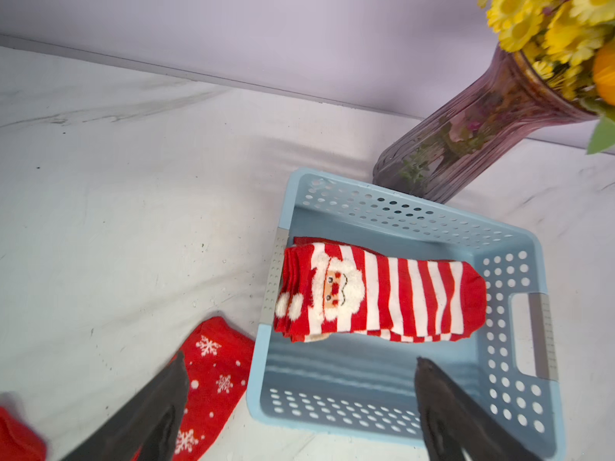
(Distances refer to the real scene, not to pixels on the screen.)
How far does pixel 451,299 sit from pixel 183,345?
29.6 centimeters
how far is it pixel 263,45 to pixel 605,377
64.3 centimeters
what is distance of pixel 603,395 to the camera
36.4 centimeters
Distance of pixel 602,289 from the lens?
41.4 centimeters
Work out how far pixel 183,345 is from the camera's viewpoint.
26.8 centimeters
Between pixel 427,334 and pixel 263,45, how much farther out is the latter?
6.1 centimeters
